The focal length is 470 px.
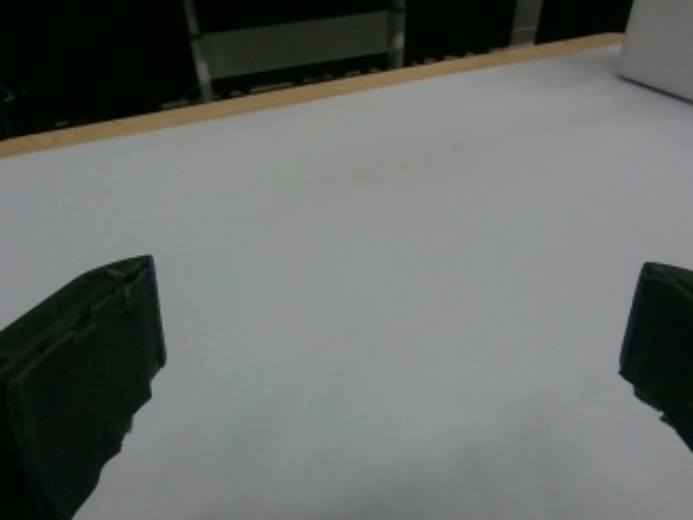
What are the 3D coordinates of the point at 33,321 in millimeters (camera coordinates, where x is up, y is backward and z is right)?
(-9, -66, -44)

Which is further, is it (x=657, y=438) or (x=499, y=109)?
(x=499, y=109)

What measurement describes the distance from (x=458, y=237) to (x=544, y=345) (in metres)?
0.082

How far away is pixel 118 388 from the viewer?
0.247 feet

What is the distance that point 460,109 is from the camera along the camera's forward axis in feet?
1.342

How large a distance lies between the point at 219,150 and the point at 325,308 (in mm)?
190

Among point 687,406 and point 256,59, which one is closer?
point 687,406

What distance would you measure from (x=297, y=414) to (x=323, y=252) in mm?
100

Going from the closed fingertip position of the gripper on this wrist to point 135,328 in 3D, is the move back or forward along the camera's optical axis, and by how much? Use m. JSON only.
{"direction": "back", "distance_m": 0.033}

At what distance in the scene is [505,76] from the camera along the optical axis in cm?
47.4

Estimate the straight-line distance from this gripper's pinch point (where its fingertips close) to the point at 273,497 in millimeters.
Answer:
88

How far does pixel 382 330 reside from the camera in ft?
0.688

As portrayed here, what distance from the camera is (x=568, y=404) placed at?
0.178 m

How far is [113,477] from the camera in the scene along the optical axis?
0.160 meters

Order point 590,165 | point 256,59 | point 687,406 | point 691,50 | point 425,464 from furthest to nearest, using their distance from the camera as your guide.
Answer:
point 256,59 > point 691,50 > point 590,165 > point 425,464 > point 687,406

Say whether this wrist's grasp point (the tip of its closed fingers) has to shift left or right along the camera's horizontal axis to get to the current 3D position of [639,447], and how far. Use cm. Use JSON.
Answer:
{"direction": "right", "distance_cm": 9.3}

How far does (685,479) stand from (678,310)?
0.116 m

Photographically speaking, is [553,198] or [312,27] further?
[312,27]

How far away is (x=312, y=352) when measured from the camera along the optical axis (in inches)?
7.92

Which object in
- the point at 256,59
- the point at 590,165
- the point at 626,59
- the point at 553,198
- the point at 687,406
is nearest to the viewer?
the point at 687,406

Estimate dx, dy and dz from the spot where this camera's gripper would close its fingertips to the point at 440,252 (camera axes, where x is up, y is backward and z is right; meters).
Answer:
(0.012, -0.139, 0.040)

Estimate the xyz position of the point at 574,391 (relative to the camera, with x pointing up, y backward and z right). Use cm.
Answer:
(-5.1, -18.3, 8.9)

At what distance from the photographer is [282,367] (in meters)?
0.195

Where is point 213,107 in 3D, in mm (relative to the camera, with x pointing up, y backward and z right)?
(155, -477, -135)

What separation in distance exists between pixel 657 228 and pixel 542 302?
10.2 cm

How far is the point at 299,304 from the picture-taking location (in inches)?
8.82

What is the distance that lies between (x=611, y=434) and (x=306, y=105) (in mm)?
354
